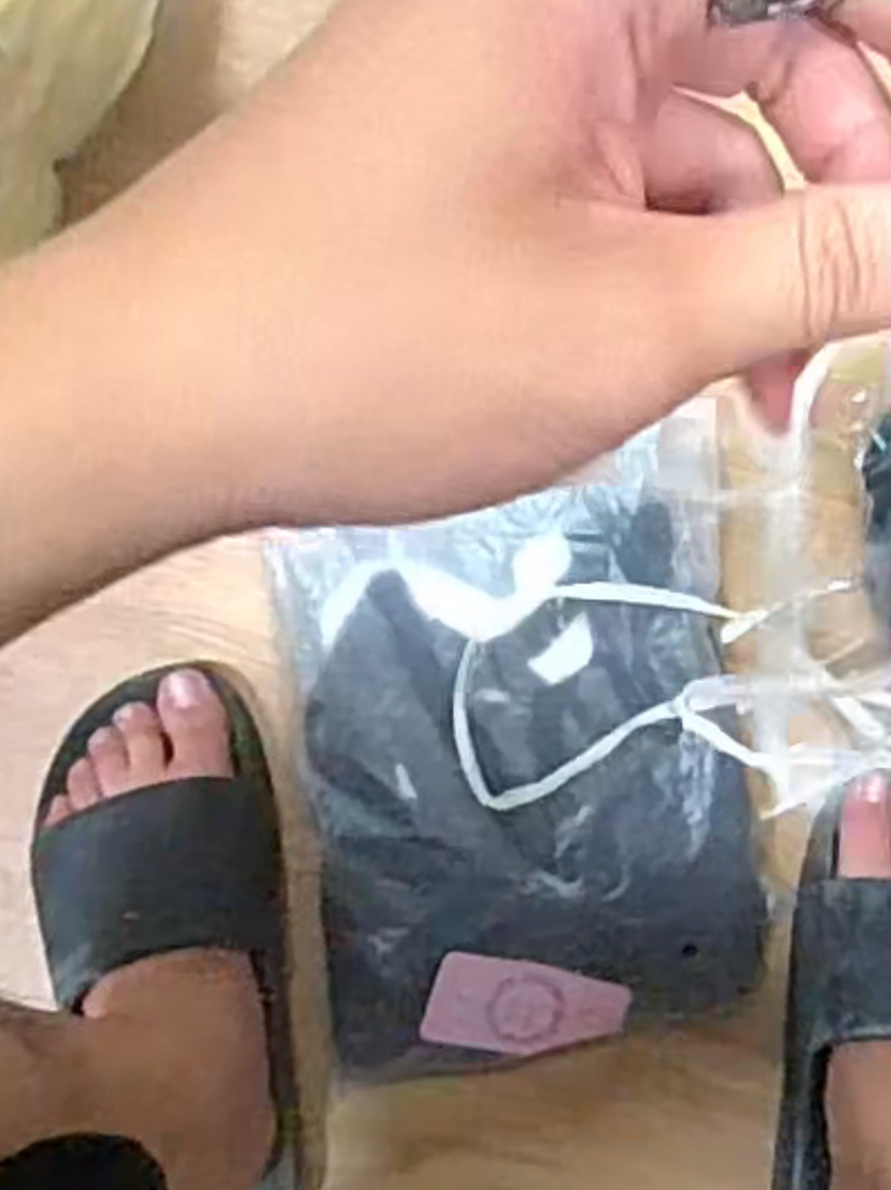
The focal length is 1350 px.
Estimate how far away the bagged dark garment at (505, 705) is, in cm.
67.3
